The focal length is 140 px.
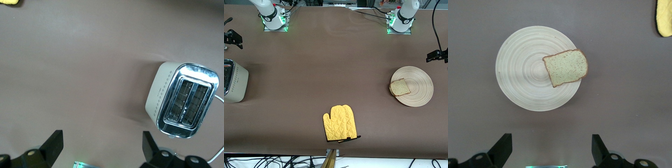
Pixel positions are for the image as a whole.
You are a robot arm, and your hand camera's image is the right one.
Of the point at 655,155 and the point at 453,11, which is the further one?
the point at 655,155

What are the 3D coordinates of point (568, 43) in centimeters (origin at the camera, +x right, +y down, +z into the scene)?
(2.4, -14.2, 45.7)

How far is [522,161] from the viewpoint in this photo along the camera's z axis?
2.019 ft

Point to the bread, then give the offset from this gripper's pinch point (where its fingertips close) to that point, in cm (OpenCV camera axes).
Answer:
[566,67], offset (3.0, -12.4, 30.4)

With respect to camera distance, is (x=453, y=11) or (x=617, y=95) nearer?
(x=453, y=11)

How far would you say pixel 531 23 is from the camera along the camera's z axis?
0.464m

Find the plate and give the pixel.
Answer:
[523, 69]

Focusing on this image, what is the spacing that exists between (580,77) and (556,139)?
0.308 meters

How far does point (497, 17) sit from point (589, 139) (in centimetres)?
60.0

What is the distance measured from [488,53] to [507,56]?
0.258 feet

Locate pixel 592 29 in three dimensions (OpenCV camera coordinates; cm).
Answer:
(11.0, -19.8, 48.1)

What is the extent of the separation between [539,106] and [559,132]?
16.0cm

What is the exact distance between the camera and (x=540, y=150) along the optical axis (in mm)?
607

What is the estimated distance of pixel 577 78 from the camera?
473 mm

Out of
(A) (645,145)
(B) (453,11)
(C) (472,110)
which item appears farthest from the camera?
(A) (645,145)

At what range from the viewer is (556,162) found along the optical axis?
632mm

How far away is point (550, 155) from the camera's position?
0.619 m

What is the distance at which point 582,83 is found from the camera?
53.7cm
